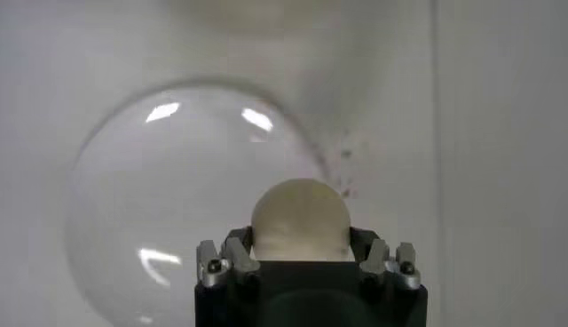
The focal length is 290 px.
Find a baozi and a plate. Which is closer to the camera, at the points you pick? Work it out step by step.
Baozi: at (299, 219), depth ≈ 21.1 cm
Plate: at (159, 222), depth ≈ 36.8 cm
Comparison: 21.1 < 36.8
Answer: baozi
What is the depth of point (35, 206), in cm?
34.4
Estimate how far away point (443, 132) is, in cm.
45.2
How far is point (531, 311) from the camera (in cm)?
46.8
